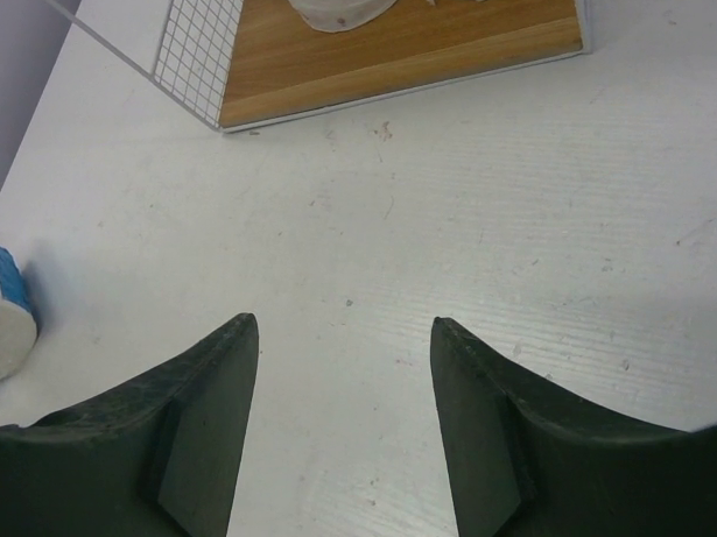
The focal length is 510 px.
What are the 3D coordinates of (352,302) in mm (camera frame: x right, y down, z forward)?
(-4, 22, 339)

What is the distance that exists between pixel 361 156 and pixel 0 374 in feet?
1.34

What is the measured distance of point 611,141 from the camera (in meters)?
0.29

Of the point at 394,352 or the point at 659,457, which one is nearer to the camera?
the point at 659,457

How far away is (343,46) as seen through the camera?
39.3 centimetres

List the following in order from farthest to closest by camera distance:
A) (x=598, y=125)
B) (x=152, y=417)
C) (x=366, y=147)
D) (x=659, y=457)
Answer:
(x=366, y=147) → (x=598, y=125) → (x=152, y=417) → (x=659, y=457)

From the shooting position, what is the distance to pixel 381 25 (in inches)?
14.95

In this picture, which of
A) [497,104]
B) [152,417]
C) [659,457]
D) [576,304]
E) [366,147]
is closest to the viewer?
[659,457]

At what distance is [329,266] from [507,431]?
0.924ft

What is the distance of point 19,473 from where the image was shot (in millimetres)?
46

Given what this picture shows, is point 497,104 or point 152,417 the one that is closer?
point 152,417

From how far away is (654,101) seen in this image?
0.28m

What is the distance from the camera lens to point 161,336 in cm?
41.3

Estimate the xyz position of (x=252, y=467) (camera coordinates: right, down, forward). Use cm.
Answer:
(-7.1, 13.3, 33.8)

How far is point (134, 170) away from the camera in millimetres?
497

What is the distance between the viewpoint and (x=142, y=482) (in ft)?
0.22

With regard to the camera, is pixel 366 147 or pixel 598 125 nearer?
pixel 598 125

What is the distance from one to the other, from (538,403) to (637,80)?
0.922ft

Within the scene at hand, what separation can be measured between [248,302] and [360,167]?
0.13 m

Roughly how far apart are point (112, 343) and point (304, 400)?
8.25 inches

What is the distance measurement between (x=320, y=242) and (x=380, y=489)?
169mm

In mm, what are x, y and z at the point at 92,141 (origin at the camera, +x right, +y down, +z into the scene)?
(-293, -140, 550)

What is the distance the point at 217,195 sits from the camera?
0.43m
